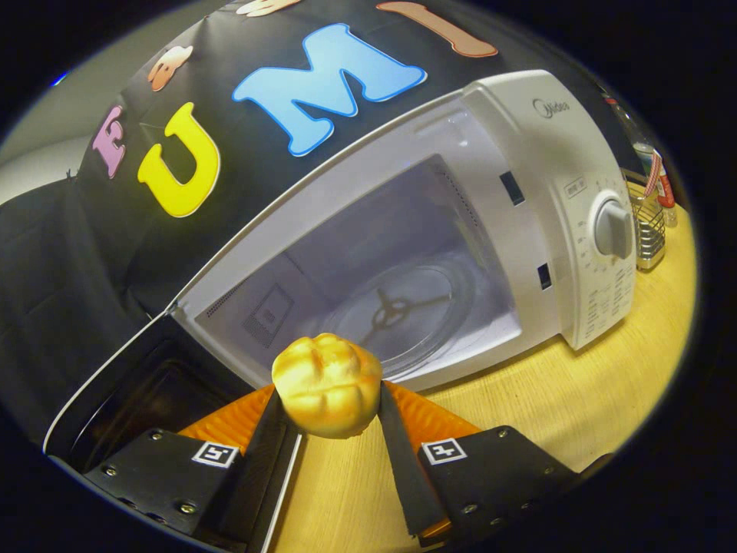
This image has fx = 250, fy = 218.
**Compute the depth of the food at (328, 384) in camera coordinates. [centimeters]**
The depth is 11.1 centimeters.

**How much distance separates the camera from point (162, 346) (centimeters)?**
Roughly 15.0 centimeters.

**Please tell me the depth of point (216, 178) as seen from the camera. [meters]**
0.456 meters.

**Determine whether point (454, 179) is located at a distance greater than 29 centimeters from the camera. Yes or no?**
no

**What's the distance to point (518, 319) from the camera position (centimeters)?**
18.0 centimeters.

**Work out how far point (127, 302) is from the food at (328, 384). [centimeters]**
The distance is about 96.0 centimeters.

